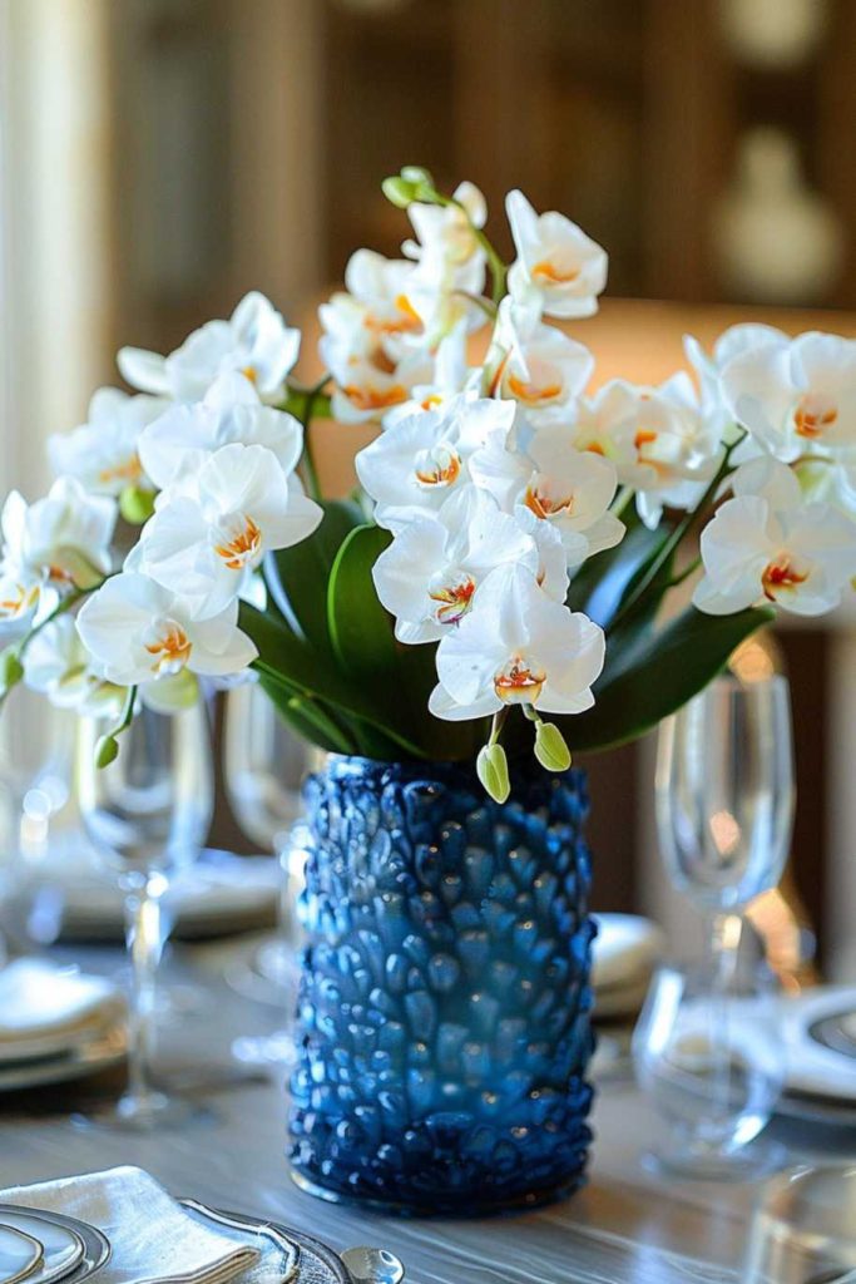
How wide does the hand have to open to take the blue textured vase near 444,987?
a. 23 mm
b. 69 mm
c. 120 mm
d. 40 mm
c. 120 mm
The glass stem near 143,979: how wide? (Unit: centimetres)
1.1 cm
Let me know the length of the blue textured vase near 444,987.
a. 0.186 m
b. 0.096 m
a. 0.186 m
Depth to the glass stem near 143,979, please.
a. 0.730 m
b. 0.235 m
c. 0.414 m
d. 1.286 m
d. 1.286 m
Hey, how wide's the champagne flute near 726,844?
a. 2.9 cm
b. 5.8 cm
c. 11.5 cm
b. 5.8 cm
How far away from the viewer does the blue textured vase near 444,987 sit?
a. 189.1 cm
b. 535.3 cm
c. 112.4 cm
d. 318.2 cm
c. 112.4 cm
